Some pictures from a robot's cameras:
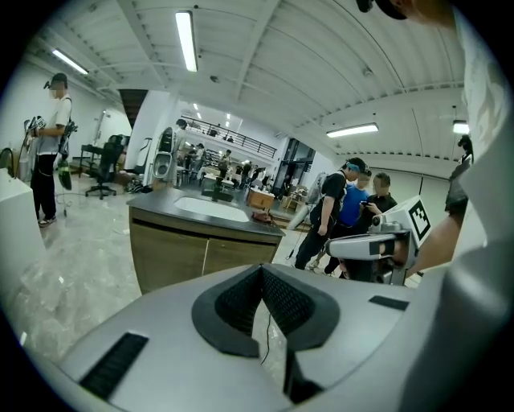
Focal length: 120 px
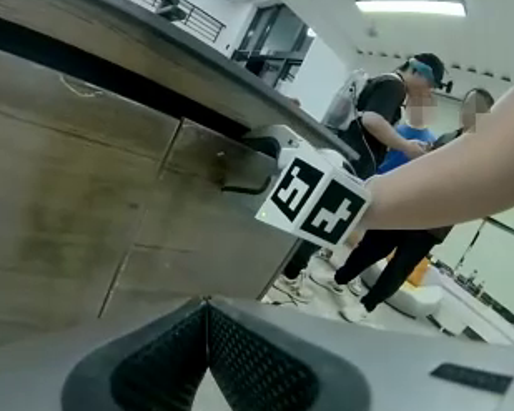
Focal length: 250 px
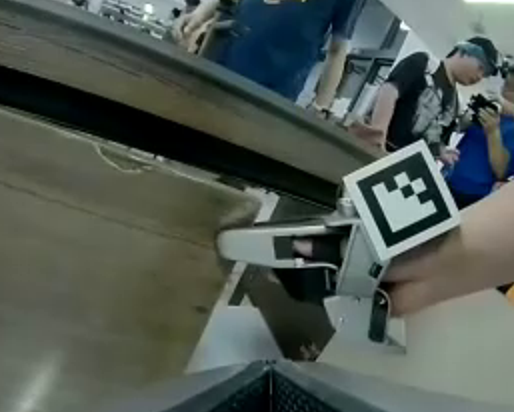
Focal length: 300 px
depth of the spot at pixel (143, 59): 0.25 meters.
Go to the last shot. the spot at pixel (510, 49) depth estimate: 2.80 meters.
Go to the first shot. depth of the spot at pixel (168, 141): 1.58 meters.
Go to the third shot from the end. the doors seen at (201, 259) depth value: 0.56 meters.
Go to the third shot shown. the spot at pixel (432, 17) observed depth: 3.06 meters.
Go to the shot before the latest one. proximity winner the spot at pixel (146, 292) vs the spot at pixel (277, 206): The spot at pixel (277, 206).
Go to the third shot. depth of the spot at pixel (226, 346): 0.70 meters.
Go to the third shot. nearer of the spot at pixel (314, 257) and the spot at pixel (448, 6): The spot at pixel (314, 257).
